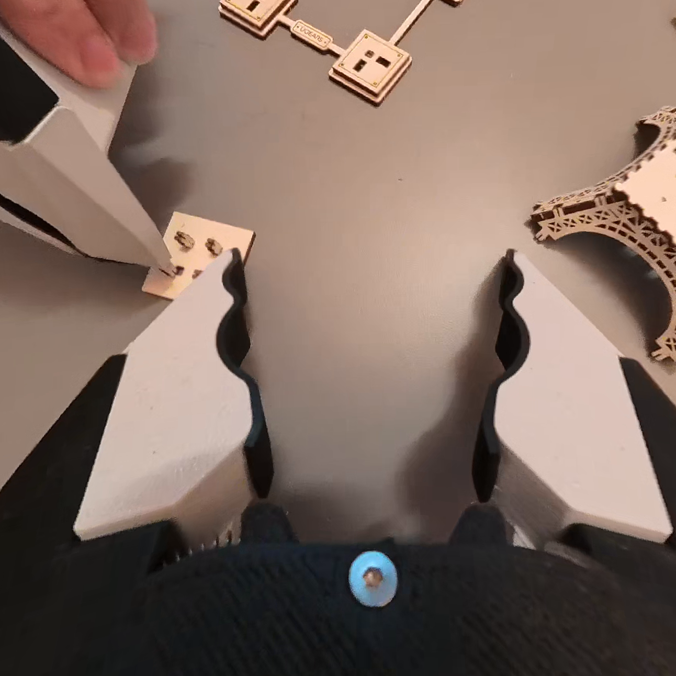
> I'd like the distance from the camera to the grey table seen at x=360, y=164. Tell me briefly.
The grey table seen at x=360, y=164 sits about 15.6 centimetres away.
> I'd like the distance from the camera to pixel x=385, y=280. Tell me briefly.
Pixel x=385, y=280 sits about 15.0 centimetres away.
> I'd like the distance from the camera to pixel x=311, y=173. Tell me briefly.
Pixel x=311, y=173 sits about 15.8 centimetres away.
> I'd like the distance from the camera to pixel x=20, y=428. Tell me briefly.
Pixel x=20, y=428 sits about 15.8 centimetres away.
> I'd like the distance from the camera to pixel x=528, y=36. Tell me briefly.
Pixel x=528, y=36 sits about 15.3 centimetres away.
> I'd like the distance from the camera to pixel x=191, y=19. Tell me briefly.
Pixel x=191, y=19 sits about 17.2 centimetres away.
